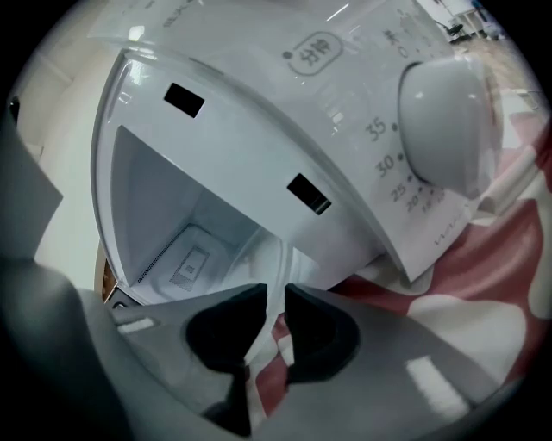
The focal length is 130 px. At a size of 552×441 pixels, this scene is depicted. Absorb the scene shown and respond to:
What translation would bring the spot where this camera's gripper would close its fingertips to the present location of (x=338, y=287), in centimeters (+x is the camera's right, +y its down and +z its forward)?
(6.9, 1.6, 0.9)

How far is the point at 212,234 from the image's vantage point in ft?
1.318

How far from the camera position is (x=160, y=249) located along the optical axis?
25.1 cm

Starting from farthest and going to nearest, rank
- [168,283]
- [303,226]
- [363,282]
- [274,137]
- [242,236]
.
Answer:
1. [242,236]
2. [168,283]
3. [363,282]
4. [303,226]
5. [274,137]

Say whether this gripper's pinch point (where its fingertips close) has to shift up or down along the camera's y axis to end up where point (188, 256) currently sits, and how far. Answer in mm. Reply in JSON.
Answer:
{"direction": "down", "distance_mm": 53}

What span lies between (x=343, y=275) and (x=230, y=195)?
0.108 metres

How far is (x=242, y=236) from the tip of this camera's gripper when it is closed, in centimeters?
31.4

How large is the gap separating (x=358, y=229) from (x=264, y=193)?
0.210 ft

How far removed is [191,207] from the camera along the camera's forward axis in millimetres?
333

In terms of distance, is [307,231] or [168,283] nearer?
[307,231]

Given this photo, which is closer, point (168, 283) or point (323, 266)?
point (323, 266)

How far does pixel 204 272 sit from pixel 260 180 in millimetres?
360

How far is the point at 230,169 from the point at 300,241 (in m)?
0.059

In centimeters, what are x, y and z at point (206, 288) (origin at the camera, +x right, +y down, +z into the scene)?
(-17.9, 18.0, 28.7)

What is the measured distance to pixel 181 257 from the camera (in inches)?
11.87

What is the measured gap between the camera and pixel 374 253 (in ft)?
0.289

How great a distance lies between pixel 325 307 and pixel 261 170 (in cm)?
8.0

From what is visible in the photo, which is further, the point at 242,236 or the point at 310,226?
the point at 242,236

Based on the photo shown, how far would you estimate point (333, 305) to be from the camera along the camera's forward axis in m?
0.062

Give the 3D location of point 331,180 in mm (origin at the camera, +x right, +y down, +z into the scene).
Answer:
(28, -20, 62)

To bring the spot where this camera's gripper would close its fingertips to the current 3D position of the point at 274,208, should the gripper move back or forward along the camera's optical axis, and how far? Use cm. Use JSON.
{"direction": "back", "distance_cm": 3.6}

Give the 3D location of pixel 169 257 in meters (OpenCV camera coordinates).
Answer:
(-0.272, 0.100, 0.270)

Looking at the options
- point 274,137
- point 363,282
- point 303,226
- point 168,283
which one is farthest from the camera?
point 168,283

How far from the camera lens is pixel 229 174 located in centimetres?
6.2

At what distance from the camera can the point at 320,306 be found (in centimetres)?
6.3

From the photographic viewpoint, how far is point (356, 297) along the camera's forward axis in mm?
92

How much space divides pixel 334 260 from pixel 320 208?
0.154 ft
